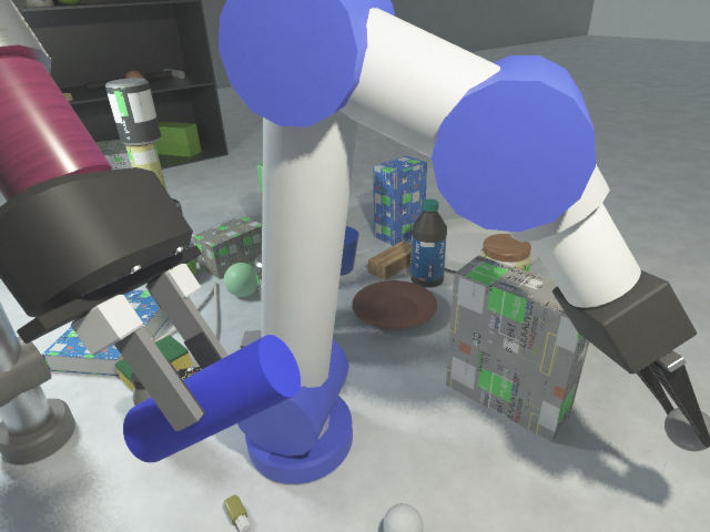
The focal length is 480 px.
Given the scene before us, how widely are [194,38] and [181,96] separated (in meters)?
0.28

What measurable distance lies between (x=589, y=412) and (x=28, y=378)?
73.2 cm

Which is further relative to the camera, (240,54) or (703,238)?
(703,238)

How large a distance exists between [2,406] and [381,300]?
23.16 inches

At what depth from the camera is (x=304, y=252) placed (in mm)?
445

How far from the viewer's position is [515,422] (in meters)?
0.66

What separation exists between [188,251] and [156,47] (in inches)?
71.07

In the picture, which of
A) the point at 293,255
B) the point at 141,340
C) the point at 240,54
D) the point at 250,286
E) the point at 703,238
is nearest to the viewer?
the point at 141,340

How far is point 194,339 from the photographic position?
0.806ft

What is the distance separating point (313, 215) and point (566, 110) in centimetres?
21.6

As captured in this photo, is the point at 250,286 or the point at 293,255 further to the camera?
the point at 250,286

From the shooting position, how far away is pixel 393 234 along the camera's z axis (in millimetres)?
1092

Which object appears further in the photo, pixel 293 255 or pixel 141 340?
pixel 293 255

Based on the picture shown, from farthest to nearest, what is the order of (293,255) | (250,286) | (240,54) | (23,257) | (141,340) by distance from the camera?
(250,286) > (293,255) > (240,54) > (141,340) > (23,257)

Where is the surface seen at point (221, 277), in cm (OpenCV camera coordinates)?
(-28.0, 2.4, 101.3)

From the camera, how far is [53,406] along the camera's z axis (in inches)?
26.36

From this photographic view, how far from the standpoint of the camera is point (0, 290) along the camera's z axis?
100.6cm

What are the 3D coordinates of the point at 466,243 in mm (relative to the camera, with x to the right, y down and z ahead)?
(253, -52, 1100)

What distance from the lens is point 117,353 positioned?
0.76 metres

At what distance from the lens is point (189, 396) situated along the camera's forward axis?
0.21 metres

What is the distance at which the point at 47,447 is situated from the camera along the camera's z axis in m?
0.63

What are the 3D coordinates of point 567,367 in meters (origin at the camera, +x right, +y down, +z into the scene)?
(0.248, 0.119, 0.566)

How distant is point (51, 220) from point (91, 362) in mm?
680
